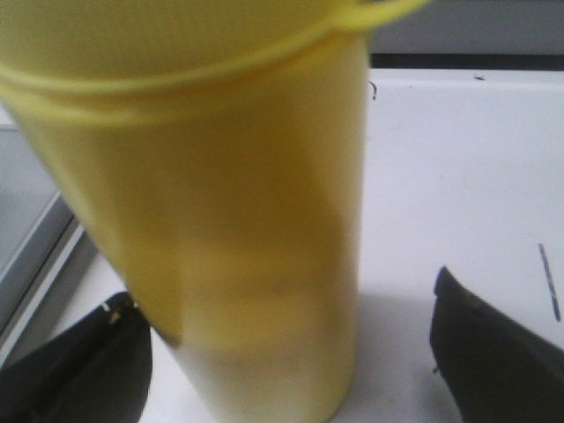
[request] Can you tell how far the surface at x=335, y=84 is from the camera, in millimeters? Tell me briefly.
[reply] The camera sees the surface at x=335, y=84 at a depth of 72 millimeters.
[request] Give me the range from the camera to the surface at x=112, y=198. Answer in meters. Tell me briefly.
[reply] The surface at x=112, y=198 is at a depth of 0.069 meters.
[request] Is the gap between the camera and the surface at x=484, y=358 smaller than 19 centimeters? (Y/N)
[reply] Y.
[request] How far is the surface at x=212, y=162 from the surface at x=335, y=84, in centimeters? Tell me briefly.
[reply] The estimated distance from the surface at x=335, y=84 to the surface at x=212, y=162 is 2.5 centimeters.
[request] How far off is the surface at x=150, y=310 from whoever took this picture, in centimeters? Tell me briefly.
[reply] The surface at x=150, y=310 is at a depth of 10.1 centimeters.
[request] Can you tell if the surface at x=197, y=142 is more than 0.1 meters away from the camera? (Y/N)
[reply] N.
